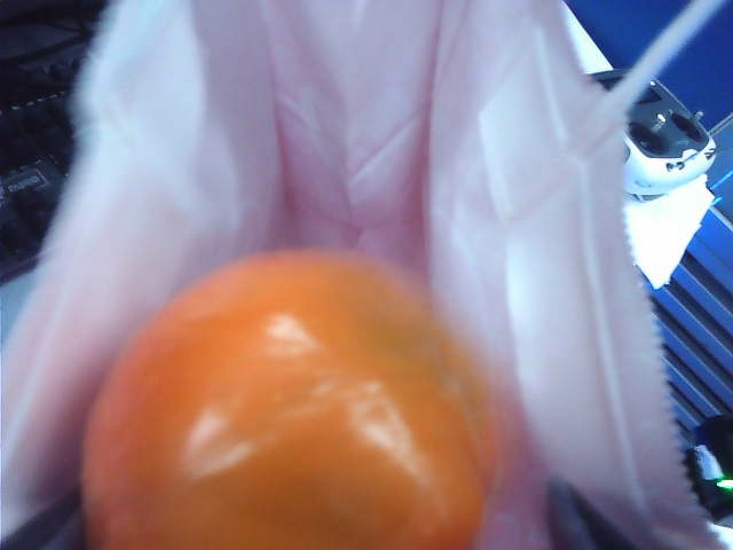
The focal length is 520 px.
How much distance separates the camera from point [57, 132], in mm? A rough figure will do. Tell me briefly.
The camera is 410 millimetres from point [57, 132].
How much distance separates the camera from point [31, 199], in mm? A rough figure will do. Tell me briefly.
The camera is 386 millimetres from point [31, 199].
How much distance separates the camera from point [4, 221], in mm? A rough figure will do. Tell me briefly.
The camera is 373 millimetres from point [4, 221].
How much distance separates the camera from point [690, 334], in mm? A rough figure will do. Tell me briefly.
The camera is 712 millimetres from point [690, 334].
How much distance separates the camera from point [1, 347], in mm? A rough figure will do. Tell me briefly.
The camera is 359 millimetres from point [1, 347].
